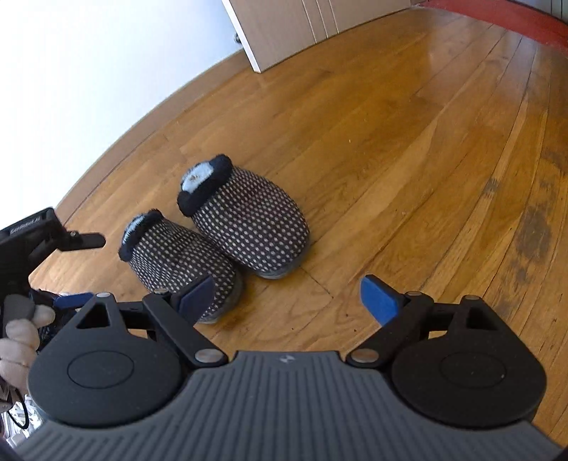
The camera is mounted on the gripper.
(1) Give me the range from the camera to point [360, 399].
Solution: 4.3 centimetres
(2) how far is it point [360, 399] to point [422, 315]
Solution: 4.5 centimetres
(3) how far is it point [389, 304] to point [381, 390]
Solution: 6.4 centimetres
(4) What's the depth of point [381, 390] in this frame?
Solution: 4.5 centimetres
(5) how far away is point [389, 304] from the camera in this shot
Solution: 10.4 centimetres
